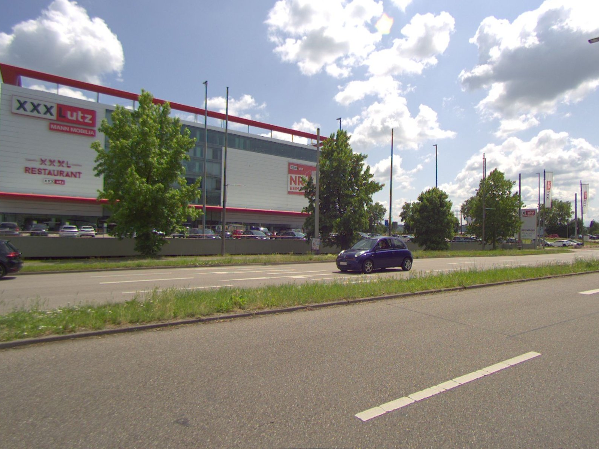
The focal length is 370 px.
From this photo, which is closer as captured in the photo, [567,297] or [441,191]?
[567,297]

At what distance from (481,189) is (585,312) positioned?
143 feet

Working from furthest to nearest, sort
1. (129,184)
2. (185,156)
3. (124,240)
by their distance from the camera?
(124,240) → (185,156) → (129,184)

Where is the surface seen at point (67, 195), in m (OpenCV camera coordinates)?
(-40.18, -4.85, 65.98)

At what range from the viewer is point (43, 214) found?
226 ft

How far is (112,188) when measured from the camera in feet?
74.4

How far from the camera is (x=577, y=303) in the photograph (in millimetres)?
7390

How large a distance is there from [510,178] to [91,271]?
157ft

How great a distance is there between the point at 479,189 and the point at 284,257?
33.9 metres

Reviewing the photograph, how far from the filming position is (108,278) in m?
12.3

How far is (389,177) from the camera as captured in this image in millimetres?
34689

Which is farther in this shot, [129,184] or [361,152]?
[361,152]

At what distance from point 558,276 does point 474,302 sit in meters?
6.43

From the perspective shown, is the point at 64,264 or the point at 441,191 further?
the point at 441,191

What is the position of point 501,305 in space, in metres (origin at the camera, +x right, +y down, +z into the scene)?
(4.04, 1.55, 7.19)

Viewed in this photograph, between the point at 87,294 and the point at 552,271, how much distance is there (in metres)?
14.4

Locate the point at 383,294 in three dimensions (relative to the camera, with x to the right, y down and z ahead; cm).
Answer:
(184, 146, 797)

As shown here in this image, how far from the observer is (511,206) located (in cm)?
4540

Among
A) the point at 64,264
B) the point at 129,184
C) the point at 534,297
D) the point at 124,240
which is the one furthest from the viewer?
the point at 124,240

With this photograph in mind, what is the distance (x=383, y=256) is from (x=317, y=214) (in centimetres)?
1442

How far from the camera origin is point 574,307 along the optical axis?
6986 millimetres

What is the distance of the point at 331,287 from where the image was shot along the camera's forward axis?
800 centimetres

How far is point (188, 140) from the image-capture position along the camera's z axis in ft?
77.8
